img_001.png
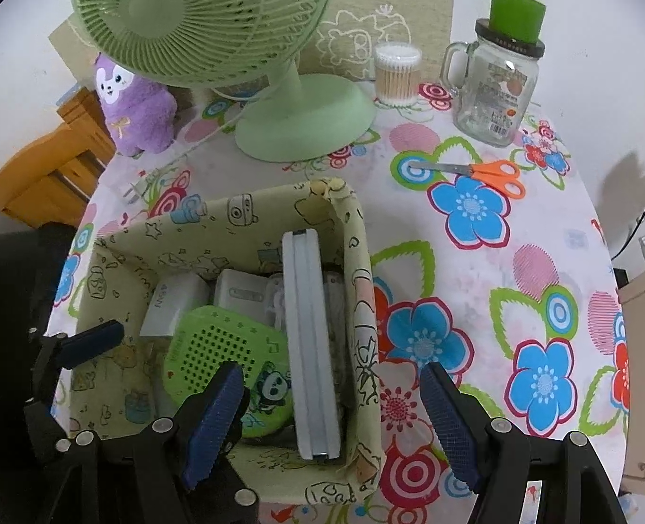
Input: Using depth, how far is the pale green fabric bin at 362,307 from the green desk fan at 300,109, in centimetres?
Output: 27.3 cm
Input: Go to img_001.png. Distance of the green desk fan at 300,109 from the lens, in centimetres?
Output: 30.6 cm
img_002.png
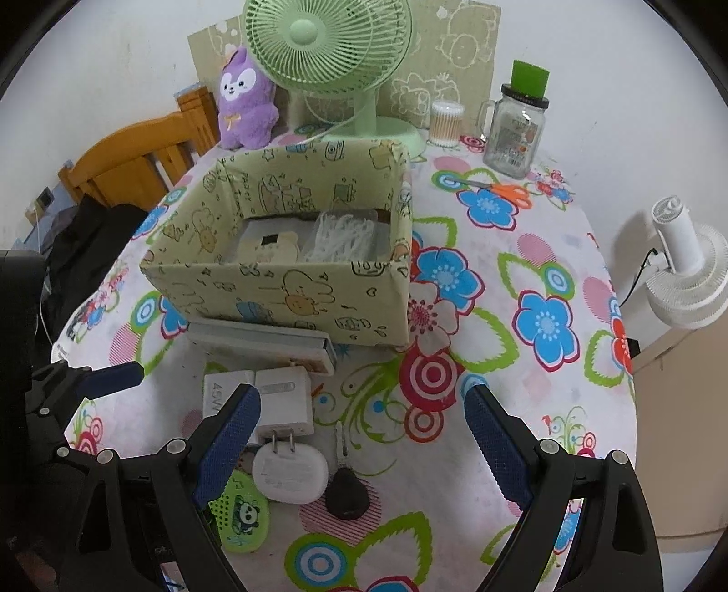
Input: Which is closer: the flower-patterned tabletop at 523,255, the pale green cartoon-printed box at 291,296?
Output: the pale green cartoon-printed box
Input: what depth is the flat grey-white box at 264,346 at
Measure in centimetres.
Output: 18.6 cm
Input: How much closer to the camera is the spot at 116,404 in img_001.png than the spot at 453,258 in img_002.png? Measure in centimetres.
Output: 11.3 cm
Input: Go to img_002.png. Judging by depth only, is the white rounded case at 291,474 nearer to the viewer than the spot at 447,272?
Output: yes
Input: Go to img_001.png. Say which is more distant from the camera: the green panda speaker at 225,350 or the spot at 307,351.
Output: the green panda speaker at 225,350
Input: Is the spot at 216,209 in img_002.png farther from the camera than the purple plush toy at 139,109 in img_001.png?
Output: no
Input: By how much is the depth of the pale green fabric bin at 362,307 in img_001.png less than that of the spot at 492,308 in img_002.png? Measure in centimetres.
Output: 11.7 cm
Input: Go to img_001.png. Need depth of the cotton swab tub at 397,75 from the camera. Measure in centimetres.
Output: 28.4 cm
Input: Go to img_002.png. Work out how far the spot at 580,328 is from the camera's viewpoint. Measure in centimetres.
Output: 22.1 cm
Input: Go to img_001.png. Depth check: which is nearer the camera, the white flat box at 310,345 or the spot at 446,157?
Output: the white flat box at 310,345
